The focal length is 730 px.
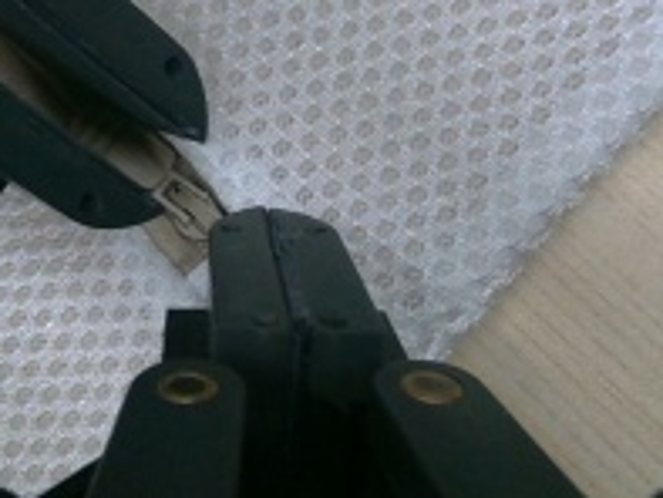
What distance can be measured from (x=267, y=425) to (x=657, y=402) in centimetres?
6.7

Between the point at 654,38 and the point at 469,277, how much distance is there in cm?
4.4

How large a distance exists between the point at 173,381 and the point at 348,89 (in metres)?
0.065

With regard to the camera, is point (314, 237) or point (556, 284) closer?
point (314, 237)

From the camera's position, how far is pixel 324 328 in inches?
2.68

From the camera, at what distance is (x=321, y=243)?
85 mm

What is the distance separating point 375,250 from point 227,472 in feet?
0.207

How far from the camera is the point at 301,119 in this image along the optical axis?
0.376 feet

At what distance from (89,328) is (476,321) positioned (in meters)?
0.059

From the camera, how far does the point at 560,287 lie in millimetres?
115

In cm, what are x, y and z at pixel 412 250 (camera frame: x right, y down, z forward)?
(1.1, 0.0, 11.3)

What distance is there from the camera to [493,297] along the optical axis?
114 millimetres

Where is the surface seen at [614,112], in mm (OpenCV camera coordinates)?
(40, -20, 114)

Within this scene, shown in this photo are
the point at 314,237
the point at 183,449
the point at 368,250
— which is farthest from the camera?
the point at 368,250

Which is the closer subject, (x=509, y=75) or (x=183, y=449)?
(x=183, y=449)

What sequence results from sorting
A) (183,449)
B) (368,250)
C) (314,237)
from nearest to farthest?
(183,449), (314,237), (368,250)

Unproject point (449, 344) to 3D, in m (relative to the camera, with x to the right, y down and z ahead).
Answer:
(0.017, 0.014, 0.113)

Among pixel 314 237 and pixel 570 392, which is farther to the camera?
pixel 570 392

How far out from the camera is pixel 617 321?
0.376 feet

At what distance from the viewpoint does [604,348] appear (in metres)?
0.114

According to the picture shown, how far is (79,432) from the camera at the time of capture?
11.2 cm

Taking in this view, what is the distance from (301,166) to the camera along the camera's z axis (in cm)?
11.4

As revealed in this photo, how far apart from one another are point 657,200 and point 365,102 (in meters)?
0.045
